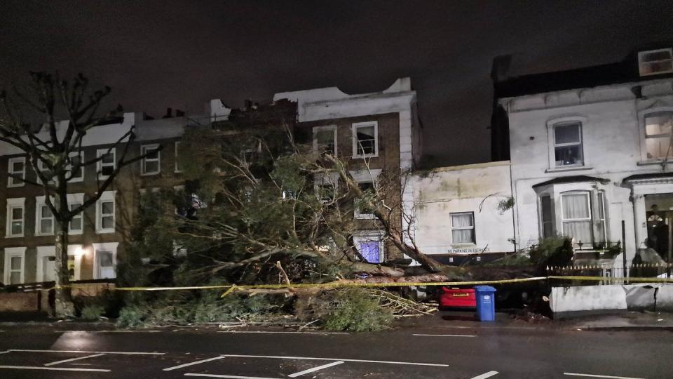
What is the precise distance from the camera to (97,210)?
78.2 ft

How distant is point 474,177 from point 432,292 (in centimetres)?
516

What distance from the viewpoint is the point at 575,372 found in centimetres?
668

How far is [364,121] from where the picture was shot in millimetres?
20000

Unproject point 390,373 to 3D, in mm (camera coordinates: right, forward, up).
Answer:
(763, 6895, -2618)

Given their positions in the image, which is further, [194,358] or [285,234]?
[285,234]

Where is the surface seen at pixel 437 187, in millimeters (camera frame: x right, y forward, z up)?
(3910, 18703, 68)

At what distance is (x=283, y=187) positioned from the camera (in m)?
14.7

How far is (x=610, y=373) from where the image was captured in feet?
21.6

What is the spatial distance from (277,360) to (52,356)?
14.9 ft

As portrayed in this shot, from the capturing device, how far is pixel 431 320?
12359mm

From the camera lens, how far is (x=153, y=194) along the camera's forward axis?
54.7 feet

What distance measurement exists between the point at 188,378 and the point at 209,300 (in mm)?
6698

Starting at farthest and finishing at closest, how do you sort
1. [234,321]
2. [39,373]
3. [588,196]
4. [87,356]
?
1. [588,196]
2. [234,321]
3. [87,356]
4. [39,373]

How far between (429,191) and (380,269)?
5.62 m

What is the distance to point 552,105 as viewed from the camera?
17.6 meters

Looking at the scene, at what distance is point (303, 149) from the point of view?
55.7 feet

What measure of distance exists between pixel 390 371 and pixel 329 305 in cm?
500

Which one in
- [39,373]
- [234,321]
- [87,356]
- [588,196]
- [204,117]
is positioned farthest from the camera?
[204,117]

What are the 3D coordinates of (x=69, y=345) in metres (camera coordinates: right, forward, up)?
(-5.83, 10.55, -3.40)

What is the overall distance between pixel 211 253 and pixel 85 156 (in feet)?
42.3

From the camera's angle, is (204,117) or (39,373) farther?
(204,117)

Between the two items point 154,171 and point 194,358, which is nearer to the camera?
point 194,358
